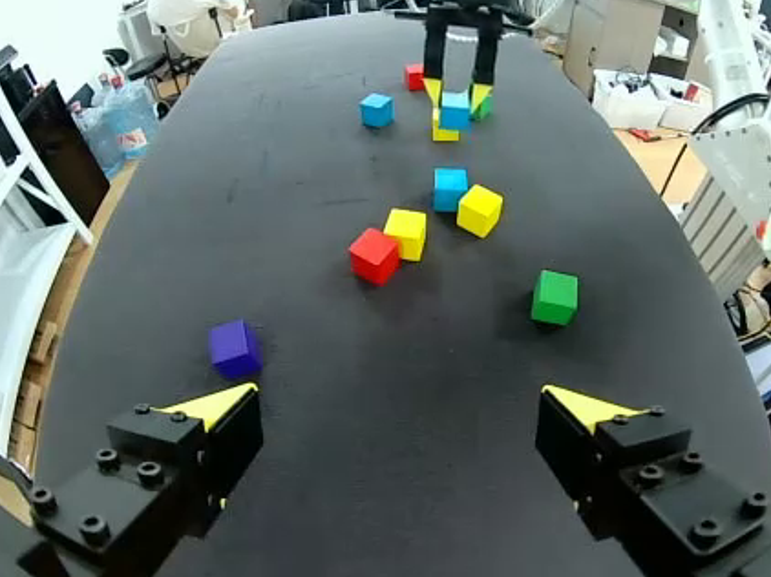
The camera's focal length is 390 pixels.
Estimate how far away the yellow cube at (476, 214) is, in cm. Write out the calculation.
Real size ≈ 4.2 cm
Endpoints: (468, 231), (489, 190)
Apparent size = sqrt((489 - 468)^2 + (231 - 190)^2) = 46 px
Distance = focal length * real size / apparent size = 390 * 4.2 / 46 = 35.6 cm
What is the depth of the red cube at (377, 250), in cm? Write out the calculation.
Real size ≈ 3.7 cm
Endpoints: (363, 276), (385, 236)
Apparent size = sqrt((385 - 363)^2 + (276 - 236)^2) = 46 px
Distance = focal length * real size / apparent size = 390 * 3.7 / 46 = 31.4 cm
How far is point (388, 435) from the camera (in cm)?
24.1
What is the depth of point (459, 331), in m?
0.291
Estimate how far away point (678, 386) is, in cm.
24.1
